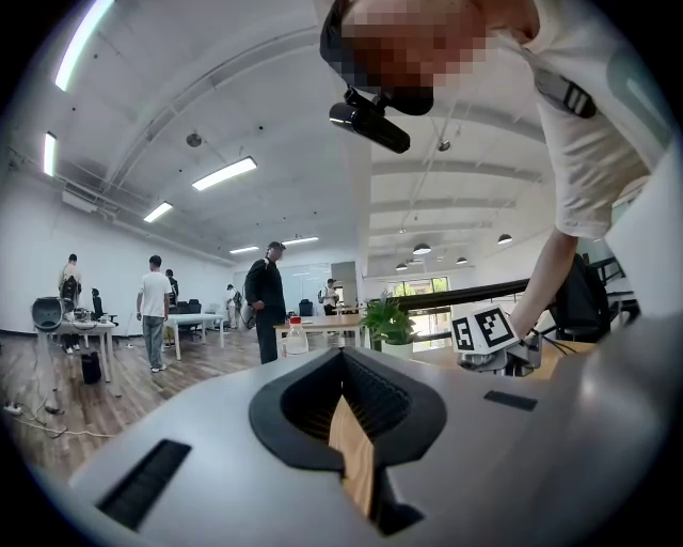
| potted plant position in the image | x=390, y=319 |
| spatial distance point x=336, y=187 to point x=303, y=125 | 1.78 metres |
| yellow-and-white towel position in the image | not in the image |
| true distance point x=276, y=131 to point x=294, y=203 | 2.21 metres |
